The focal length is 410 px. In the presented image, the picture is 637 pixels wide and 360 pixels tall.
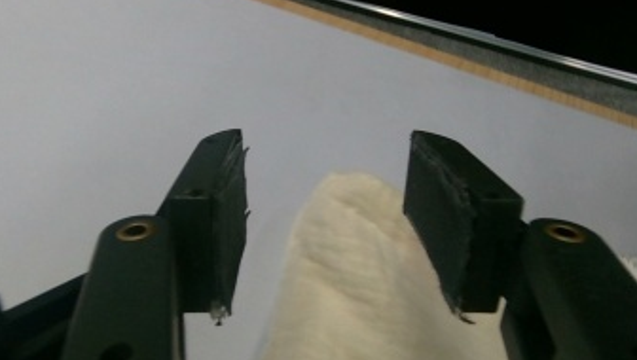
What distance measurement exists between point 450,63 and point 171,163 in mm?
177

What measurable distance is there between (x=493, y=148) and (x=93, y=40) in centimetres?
23.6

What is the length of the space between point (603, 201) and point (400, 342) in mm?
127

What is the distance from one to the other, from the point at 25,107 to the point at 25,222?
0.072 meters

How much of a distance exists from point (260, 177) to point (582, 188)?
157 millimetres

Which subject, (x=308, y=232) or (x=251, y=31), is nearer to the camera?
(x=308, y=232)

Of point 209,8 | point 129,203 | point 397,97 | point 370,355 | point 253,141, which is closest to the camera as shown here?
point 370,355

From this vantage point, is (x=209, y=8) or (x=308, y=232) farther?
(x=209, y=8)

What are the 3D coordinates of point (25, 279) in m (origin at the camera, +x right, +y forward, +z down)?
(-0.113, 0.153, 0.038)

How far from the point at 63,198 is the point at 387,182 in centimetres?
14.6

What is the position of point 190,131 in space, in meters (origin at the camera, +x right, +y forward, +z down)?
(-0.064, 0.203, -0.024)

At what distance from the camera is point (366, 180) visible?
19.5cm

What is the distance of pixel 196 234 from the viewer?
76mm

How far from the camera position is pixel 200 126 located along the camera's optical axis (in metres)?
0.205

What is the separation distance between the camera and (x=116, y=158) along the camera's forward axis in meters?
0.189

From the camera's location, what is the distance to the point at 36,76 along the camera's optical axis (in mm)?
217

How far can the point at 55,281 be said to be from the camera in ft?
0.503

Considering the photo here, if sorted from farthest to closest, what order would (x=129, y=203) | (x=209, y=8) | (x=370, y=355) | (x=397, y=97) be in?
1. (x=209, y=8)
2. (x=397, y=97)
3. (x=129, y=203)
4. (x=370, y=355)

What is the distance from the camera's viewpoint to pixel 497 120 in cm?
23.0

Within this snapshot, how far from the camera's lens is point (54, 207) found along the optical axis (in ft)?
0.564

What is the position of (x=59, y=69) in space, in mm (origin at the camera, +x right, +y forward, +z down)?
(-145, 221, -62)

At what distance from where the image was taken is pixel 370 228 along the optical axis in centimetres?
18.0

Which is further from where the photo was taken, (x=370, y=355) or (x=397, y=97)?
(x=397, y=97)
